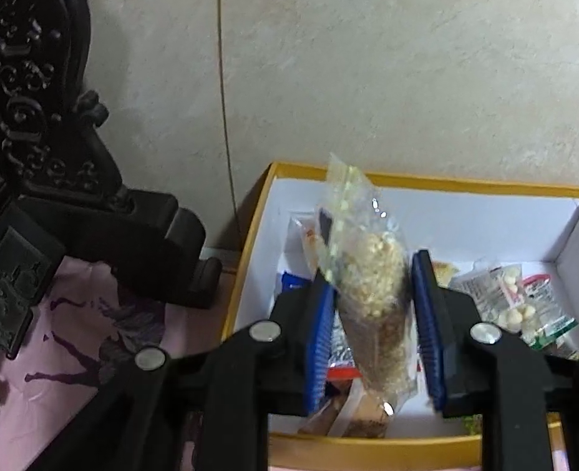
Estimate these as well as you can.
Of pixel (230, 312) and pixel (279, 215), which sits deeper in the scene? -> Pixel (279, 215)
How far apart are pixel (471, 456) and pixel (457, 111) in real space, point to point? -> 25.9 centimetres
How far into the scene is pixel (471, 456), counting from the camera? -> 19.2 centimetres
